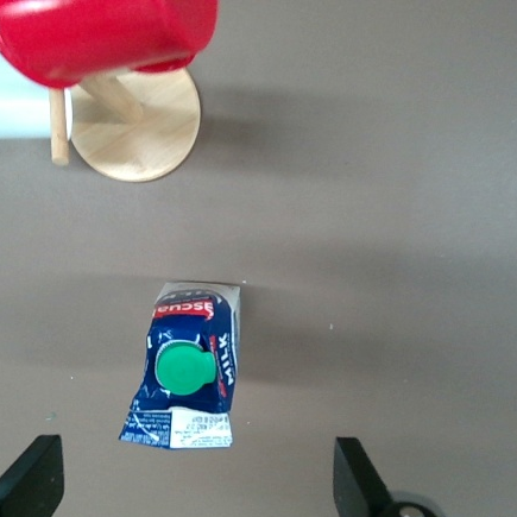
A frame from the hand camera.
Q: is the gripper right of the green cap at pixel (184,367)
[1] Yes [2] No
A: [1]
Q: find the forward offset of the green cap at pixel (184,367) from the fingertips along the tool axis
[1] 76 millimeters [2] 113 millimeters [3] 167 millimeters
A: [2]
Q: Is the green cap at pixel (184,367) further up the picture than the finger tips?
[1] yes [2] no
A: [1]
